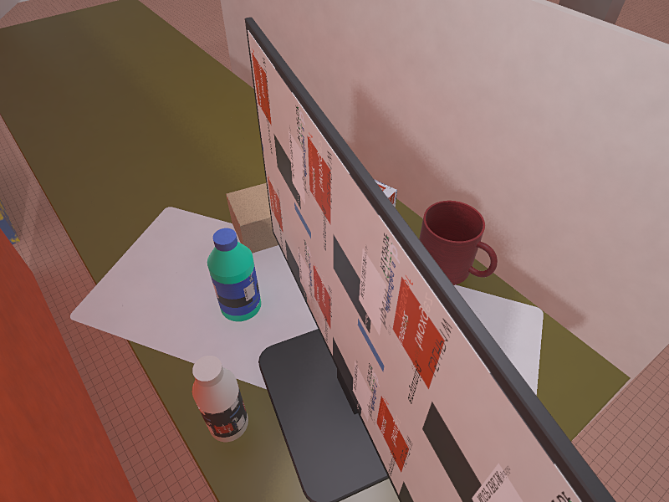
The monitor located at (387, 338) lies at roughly 14.0 inches from the camera.
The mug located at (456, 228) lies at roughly 30.4 inches from the camera.
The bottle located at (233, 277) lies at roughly 24.7 inches from the camera.
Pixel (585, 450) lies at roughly 57.6 inches from the camera.
